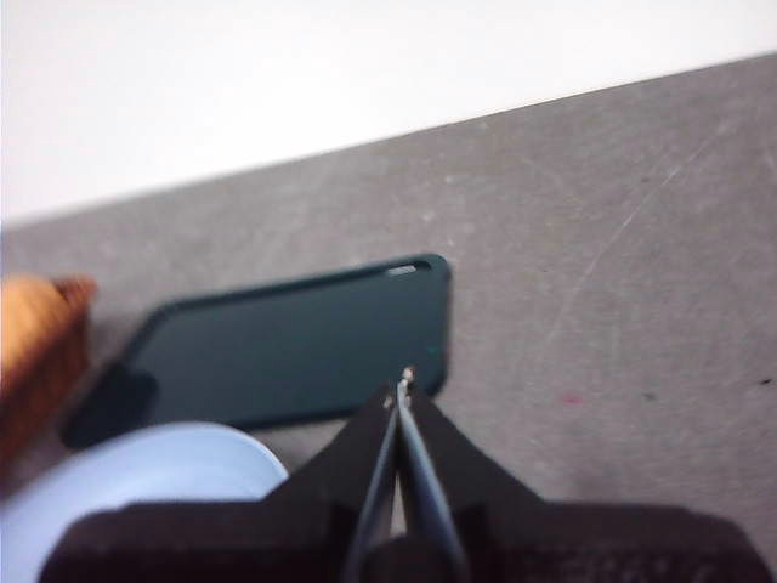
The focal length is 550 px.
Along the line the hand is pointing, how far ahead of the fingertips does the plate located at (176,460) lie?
To be level with the plate located at (176,460), the gripper must still advance 0.156 meters.
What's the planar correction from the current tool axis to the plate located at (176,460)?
The sideways and vertical offset from the gripper's axis to the plate located at (176,460) is 0.128 meters left and 0.135 meters down.
